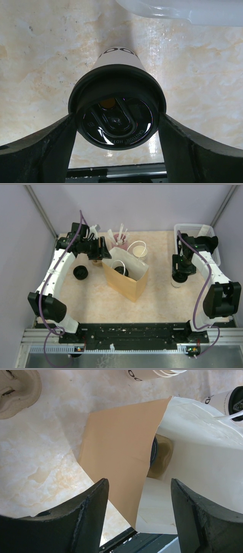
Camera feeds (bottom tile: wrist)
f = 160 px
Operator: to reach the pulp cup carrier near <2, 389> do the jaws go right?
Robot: no
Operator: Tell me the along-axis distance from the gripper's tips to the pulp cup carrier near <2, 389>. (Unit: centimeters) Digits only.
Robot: 16.9
